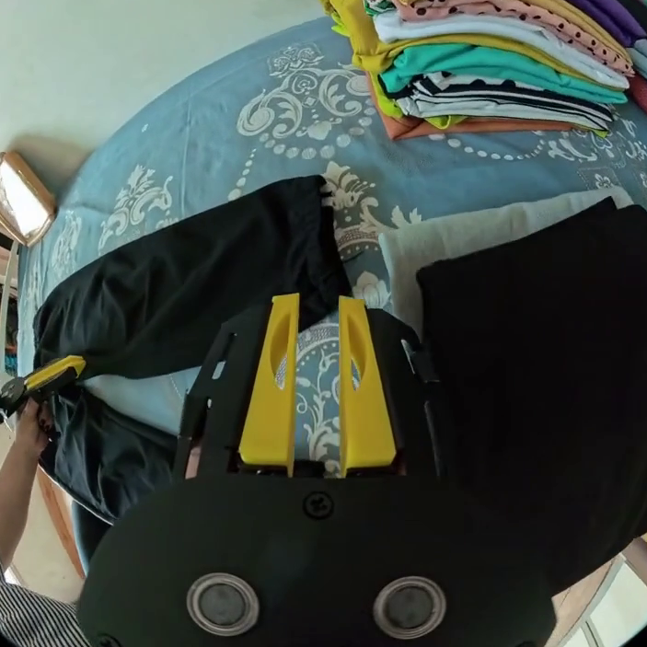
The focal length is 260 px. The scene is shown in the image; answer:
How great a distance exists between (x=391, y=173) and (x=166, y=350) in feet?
1.06

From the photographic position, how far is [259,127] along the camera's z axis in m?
0.29

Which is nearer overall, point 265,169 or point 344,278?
point 344,278

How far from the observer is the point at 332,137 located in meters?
0.25

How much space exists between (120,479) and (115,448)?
0.05 m

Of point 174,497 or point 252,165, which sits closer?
point 174,497

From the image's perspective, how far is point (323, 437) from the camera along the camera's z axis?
0.22 m

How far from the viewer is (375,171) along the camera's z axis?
0.23 meters

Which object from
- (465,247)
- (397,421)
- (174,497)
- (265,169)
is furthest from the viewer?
(265,169)

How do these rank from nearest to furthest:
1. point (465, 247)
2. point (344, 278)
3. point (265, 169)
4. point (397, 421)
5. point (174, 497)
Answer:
point (174, 497)
point (397, 421)
point (465, 247)
point (344, 278)
point (265, 169)

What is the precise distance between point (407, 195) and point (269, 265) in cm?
15.2

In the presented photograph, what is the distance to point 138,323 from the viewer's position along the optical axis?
30.4 centimetres

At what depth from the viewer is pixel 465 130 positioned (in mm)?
204

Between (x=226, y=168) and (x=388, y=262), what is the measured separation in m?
0.28

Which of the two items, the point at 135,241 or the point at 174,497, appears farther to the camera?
the point at 135,241

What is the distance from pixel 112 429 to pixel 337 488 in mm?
439

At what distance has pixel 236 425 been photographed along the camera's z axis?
0.218 ft

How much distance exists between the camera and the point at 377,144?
9.29 inches

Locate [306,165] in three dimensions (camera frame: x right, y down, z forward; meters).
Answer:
(-0.019, -0.179, 0.259)

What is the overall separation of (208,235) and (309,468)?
0.906 ft

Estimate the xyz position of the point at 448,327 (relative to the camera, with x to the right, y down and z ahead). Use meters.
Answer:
(0.061, 0.002, 0.117)

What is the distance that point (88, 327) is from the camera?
0.36 meters

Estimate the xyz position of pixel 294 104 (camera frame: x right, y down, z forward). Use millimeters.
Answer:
(-41, -303, 277)
